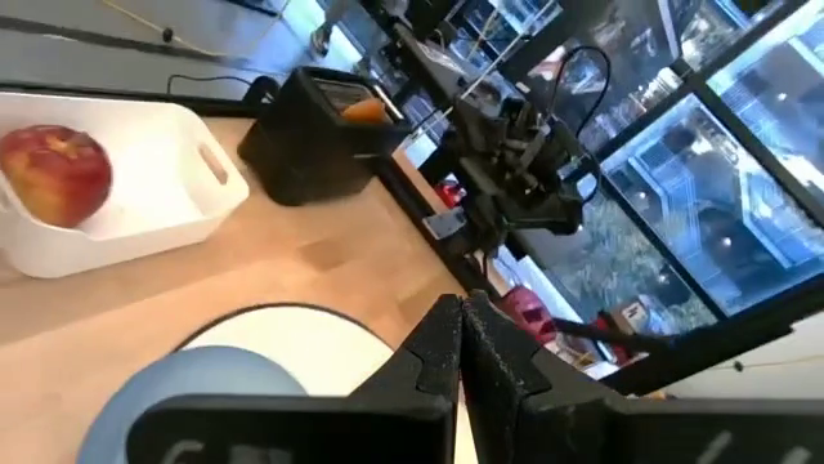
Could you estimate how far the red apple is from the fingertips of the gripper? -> Looks like 38.3 centimeters.
